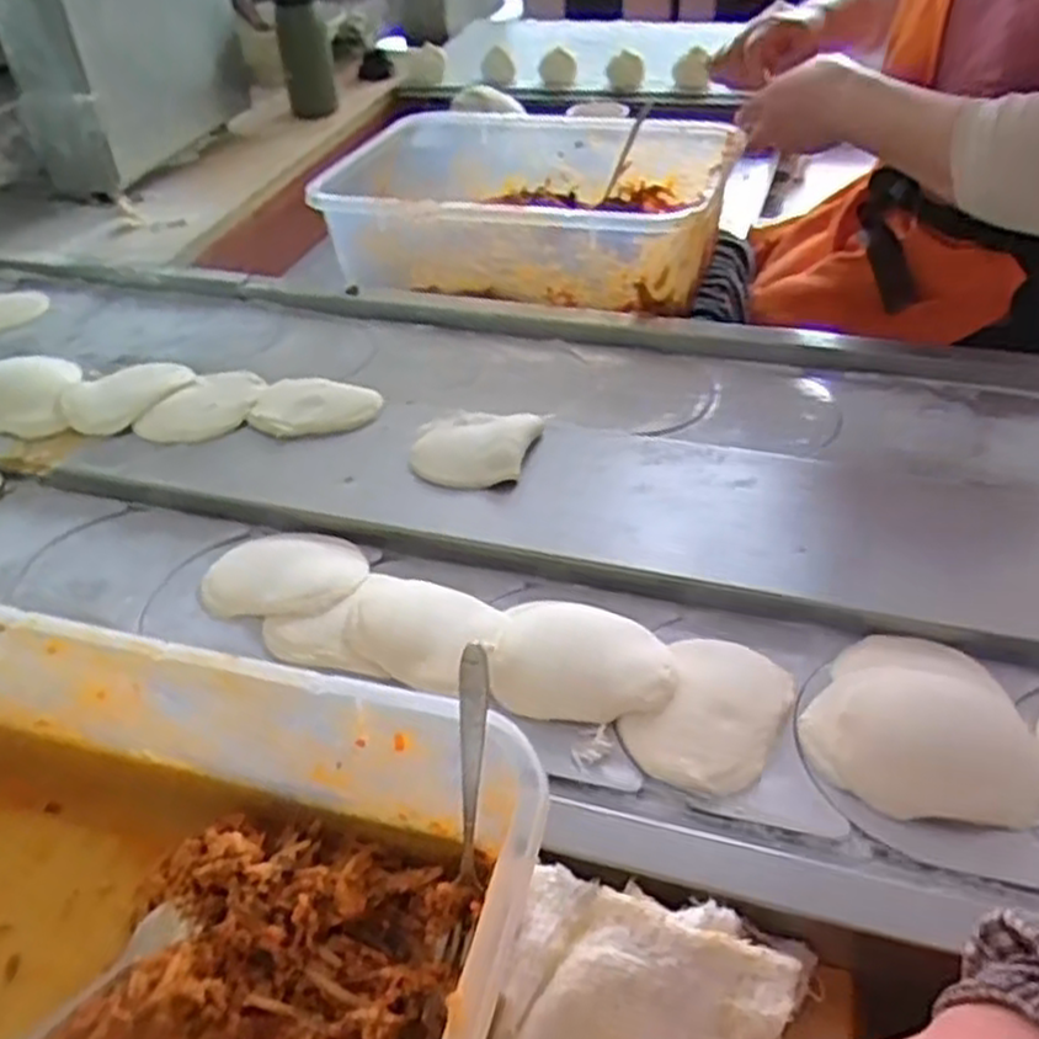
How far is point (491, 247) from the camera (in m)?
0.889
